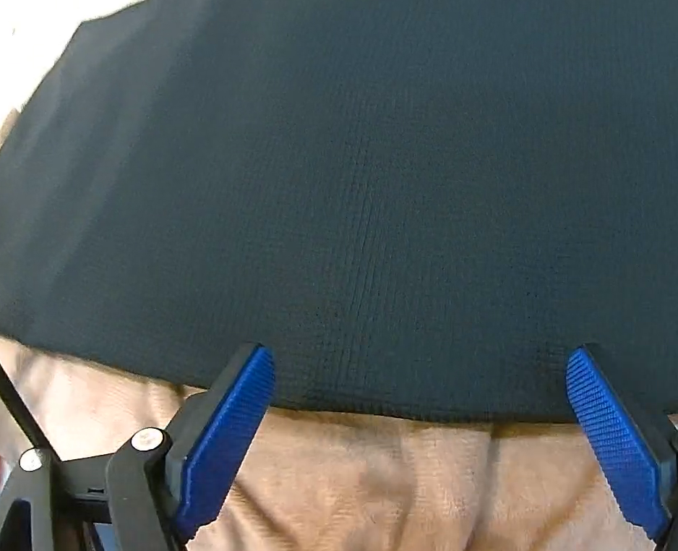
[request] I want to know how far pixel 144,268 is from the camera. (in cm) Number only.
[reply] 19
[request] Which is at less depth: pixel 460,515 or pixel 348,161?
[reply] pixel 460,515
[request] Judging from the image, how far is pixel 304,445 from pixel 388,325? (in cm) Number only.
[reply] 5
[request] ok so pixel 272,522 and pixel 663,220, which one is further away from the camera in this shot
[reply] pixel 272,522
[request] Depth estimate for pixel 304,445, please. (in cm) Number only.
[reply] 15
[request] How far away does pixel 388,325 sit from the point where this was shot? (in cm) Number only.
[reply] 14
[request] distance pixel 460,515 and pixel 663,220
(in cm) Number only.
[reply] 11
